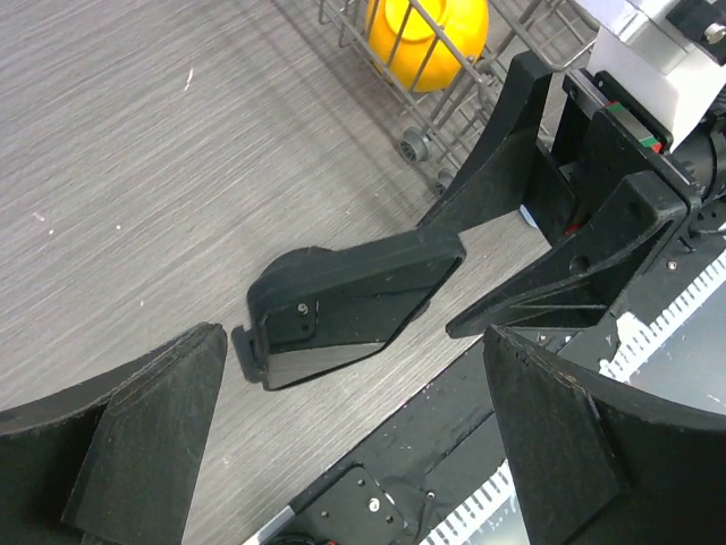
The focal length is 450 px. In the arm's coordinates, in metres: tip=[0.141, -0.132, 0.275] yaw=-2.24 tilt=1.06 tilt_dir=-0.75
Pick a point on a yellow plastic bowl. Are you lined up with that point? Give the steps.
Yellow plastic bowl: at (462, 17)
Going straight down, the gripper lands at: (316, 344)
Offset right in the image ~ 0.107 m
Offset up in the image ~ 0.259 m
Image right, in the arm's axes = (cos(yaw), sin(yaw)) = (cos(-2.24), sin(-2.24)) = (-0.620, -0.784)
Image up, in the arm's axes = (-sin(yaw), cos(yaw)) = (0.784, -0.620)
Move = offset right * image right + offset up * image up = 0.107 * (-0.620, -0.784) + 0.259 * (0.784, -0.620) = (0.137, -0.244) m
New position = tip + move = (0.141, -0.132) + (0.137, -0.244) = (0.278, -0.376) m
Length of the move = sqrt(0.137**2 + (-0.244)**2) = 0.280 m
Lined up (within 0.02 m)? 0.280 >= 0.02, so no
